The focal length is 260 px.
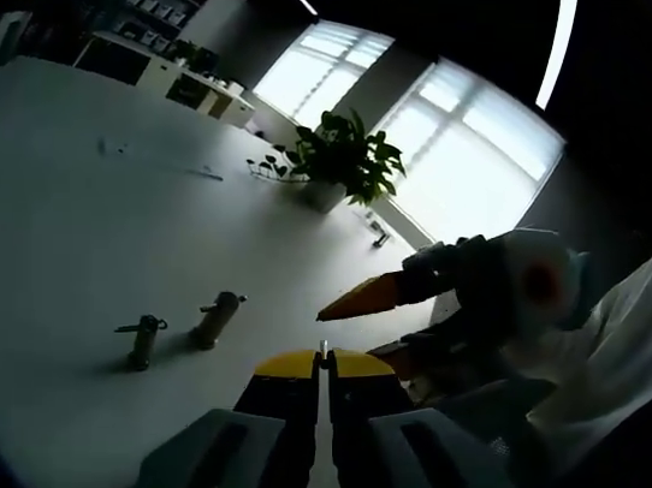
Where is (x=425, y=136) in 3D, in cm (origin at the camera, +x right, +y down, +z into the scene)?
(103.9, -111.4, 235.0)

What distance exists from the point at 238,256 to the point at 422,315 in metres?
0.624

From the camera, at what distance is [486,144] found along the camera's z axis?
2.048m

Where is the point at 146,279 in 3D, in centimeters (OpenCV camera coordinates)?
(-18.7, 3.8, 21.6)

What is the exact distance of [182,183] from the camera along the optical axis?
1.329 feet

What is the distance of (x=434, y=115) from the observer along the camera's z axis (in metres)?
2.293

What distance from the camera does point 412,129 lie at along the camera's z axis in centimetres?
241.6

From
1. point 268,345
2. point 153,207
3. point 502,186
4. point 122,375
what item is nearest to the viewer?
point 122,375

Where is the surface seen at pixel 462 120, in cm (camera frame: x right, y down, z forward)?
(142.7, -126.9, 215.3)

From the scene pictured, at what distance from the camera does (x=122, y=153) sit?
12.71 inches

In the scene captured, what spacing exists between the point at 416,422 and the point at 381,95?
306.0 centimetres

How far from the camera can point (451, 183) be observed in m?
2.238

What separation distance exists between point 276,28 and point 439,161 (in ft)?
13.139

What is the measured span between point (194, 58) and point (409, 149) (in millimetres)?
2799

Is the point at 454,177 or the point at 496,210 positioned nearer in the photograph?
the point at 496,210

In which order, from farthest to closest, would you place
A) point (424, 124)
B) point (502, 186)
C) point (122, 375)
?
point (424, 124)
point (502, 186)
point (122, 375)

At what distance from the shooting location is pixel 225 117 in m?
2.697

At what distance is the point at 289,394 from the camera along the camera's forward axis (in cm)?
7.5

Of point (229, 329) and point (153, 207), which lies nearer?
point (229, 329)

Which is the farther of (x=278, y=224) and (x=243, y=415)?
(x=278, y=224)

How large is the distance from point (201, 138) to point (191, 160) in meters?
0.208

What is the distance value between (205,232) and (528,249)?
1.259ft

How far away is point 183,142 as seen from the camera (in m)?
0.542
